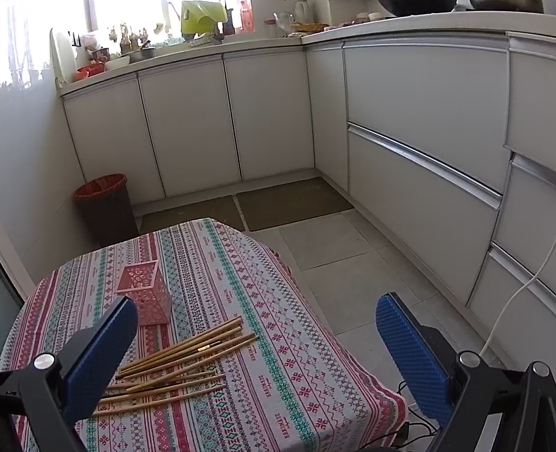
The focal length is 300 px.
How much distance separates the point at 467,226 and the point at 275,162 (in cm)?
106.4

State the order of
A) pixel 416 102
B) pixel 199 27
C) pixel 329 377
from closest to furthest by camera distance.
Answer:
pixel 329 377, pixel 416 102, pixel 199 27

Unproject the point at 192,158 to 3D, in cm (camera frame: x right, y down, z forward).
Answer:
(-41.4, -32.9, 136.7)

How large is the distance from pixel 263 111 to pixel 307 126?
0.243 m

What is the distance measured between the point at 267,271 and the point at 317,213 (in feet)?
2.439

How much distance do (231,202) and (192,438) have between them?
4.071 ft

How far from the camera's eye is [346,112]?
3.510ft

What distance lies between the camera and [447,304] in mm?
775

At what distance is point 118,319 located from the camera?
0.296 feet

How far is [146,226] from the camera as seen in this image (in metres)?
1.339

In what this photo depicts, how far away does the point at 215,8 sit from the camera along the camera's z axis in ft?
4.195

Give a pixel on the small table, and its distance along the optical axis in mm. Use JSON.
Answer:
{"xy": [263, 427], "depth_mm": 330}

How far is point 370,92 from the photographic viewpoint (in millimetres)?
873

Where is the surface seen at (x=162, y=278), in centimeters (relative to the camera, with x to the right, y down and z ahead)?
(-21.4, 10.0, 51.3)

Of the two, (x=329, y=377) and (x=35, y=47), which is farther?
(x=35, y=47)

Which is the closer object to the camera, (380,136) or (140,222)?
(380,136)

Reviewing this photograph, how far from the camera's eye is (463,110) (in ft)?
1.730

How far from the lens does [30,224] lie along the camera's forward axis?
704mm
